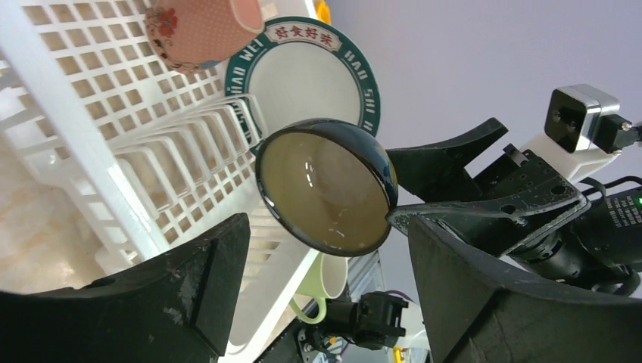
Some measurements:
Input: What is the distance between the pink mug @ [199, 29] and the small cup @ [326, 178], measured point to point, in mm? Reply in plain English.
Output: A string stretched from the pink mug @ [199, 29] to the small cup @ [326, 178] would measure 205 mm.
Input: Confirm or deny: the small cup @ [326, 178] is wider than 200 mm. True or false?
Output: false
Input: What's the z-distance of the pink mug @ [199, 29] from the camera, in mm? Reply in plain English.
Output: The depth of the pink mug @ [199, 29] is 323 mm.
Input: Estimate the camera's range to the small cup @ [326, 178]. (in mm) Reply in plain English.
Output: The scene depth at the small cup @ [326, 178] is 260 mm.
